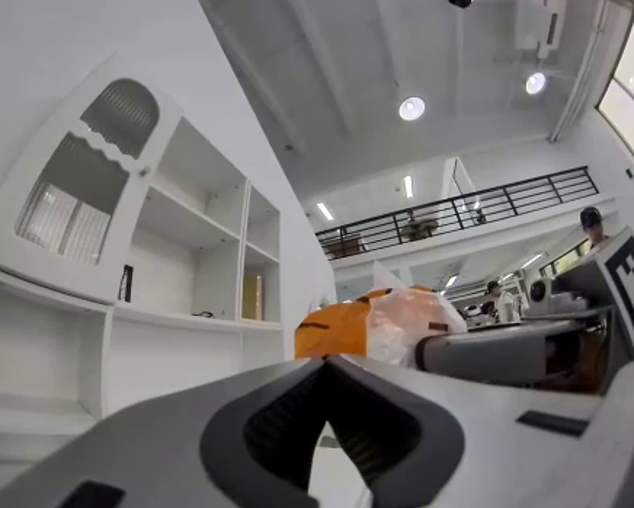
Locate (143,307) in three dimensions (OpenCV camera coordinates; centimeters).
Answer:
(-40.3, 12.7, 42.1)

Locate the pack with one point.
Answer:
[380, 323]

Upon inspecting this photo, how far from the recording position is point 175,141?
0.650 m

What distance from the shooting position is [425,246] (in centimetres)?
288.8

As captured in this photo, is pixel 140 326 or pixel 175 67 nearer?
pixel 140 326

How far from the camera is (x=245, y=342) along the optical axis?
0.966 m

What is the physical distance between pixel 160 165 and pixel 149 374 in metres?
0.764

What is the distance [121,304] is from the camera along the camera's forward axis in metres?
0.367

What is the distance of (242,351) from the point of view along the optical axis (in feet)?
3.147

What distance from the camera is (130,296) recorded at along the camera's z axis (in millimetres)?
548

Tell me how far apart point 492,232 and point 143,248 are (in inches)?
144.40

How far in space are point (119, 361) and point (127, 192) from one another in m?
0.477

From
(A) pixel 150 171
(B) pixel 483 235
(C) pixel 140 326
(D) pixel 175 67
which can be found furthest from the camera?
(B) pixel 483 235

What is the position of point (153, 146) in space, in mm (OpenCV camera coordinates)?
(-456, -303, 489)

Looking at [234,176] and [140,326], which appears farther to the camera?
[234,176]

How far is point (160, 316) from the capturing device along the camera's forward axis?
0.472m

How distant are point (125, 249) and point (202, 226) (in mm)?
303

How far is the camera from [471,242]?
2704 mm
